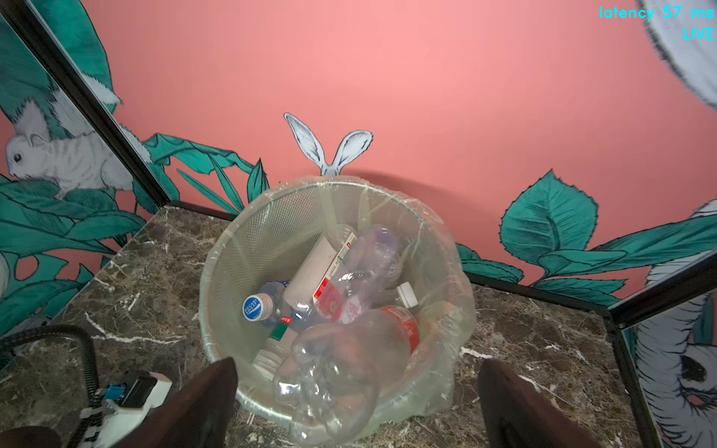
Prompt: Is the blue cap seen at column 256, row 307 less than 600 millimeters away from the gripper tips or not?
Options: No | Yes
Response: Yes

